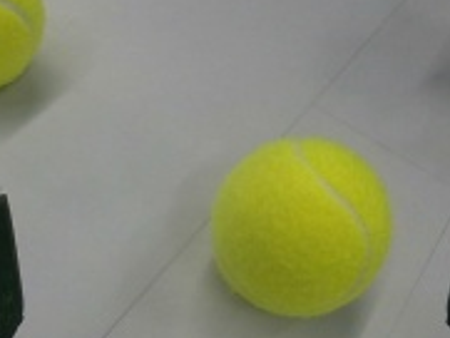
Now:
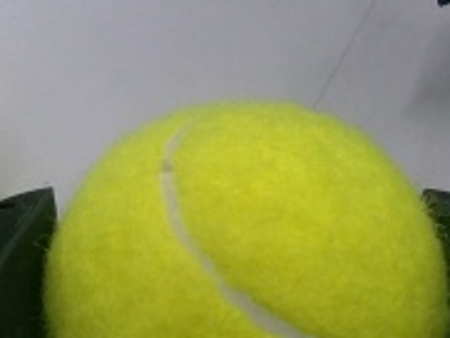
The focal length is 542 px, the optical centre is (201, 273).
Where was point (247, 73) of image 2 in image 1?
[291, 32]
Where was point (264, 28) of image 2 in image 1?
[309, 3]
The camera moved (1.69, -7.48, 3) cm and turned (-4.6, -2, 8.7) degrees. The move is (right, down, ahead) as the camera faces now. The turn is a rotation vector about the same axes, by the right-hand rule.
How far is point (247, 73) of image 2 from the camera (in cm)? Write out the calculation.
In image 1: (291, 32)
Lens distortion: small
Corrected for the turn = (291, 32) rotated by (4.6, 2, -8.7) degrees = (272, -37)
Disparity in y = -37 - 73 = -110 px
Pixels from centre = -37 - 273 = -310 px
Depth = (focal length * move down - pixels from centre * move ahead) / disparity = (542 * (-7.48) - (-310) * 3) / (-110) = (-4054.16 - (-930)) / (-110) = -3124.16 / (-110) = 28.4 cm
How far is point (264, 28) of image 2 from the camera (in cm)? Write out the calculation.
In image 1: (309, 3)
Lens distortion: small
Corrected for the turn = (309, 3) rotated by (4.6, 2, -8.7) degrees = (286, -71)
Disparity in y = -71 - 28 = -99 px
Pixels from centre = -71 - 273 = -344 px
Depth = (focal length * move down - pixels from centre * move ahead) / disparity = (542 * (-7.48) - (-344) * 3) / (-99) = (-4054.16 - (-1032)) / (-99) = -3022.16 / (-99) = 30.5 cm
